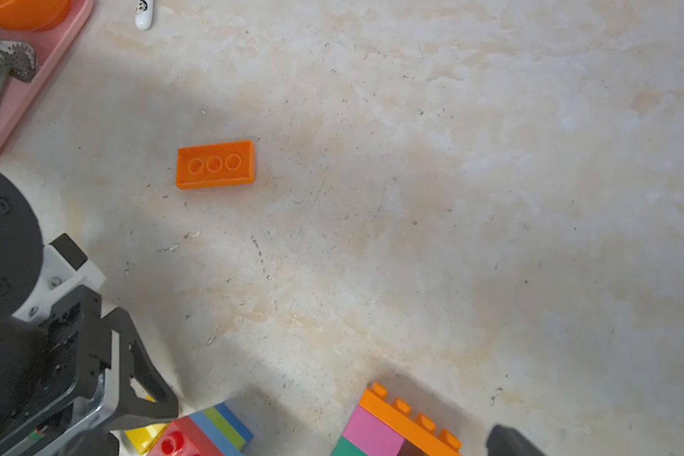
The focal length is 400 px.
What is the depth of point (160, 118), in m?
0.36
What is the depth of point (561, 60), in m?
0.30
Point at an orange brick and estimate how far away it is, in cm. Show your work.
Pixel: (220, 164)
Opposite edges: (176, 168), (254, 161)
Apparent size = √((254 - 176)² + (168 - 161)²) = 78 px
Physical size ≈ 6.6 cm
Depth = focal length · physical size / apparent size = 400 · 6.6 / 78 = 33.8 cm
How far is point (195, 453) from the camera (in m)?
0.21
